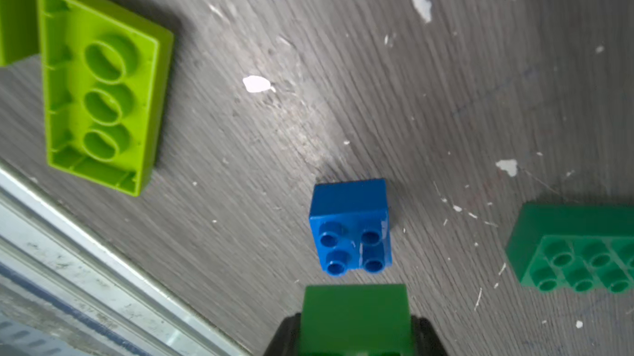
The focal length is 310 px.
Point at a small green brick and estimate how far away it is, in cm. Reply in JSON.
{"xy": [577, 247], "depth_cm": 13.1}
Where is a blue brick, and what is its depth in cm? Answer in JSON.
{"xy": [348, 217], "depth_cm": 12.2}
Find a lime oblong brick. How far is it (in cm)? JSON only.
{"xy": [104, 49], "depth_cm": 9.9}
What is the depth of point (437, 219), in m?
0.147
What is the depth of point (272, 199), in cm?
14.1
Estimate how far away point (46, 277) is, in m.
0.171
